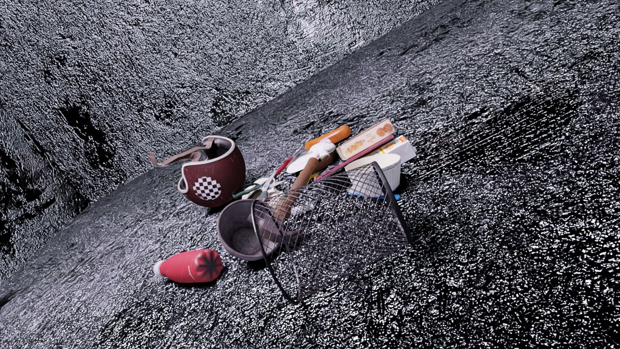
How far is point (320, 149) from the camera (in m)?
1.241
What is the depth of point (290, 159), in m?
1.367
